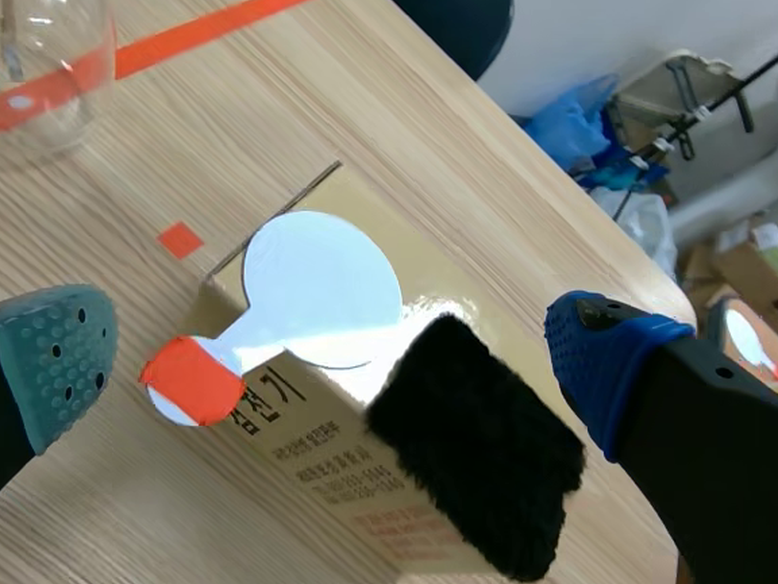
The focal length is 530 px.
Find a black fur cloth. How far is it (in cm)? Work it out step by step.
Position in the image: (469, 430)
Opposite edges: (399, 365), (561, 528)
Apparent size = sqrt((561 - 399)**2 + (528 - 365)**2) = 230 px
Actual size ~ 9.3 cm
Depth = focal length * actual size / apparent size = 530 * 9.3 / 230 = 21.4 cm
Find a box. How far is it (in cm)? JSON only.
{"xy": [297, 414], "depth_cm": 22.5}
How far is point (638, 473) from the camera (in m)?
0.09
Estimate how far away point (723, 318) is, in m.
0.61
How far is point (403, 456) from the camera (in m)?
0.20
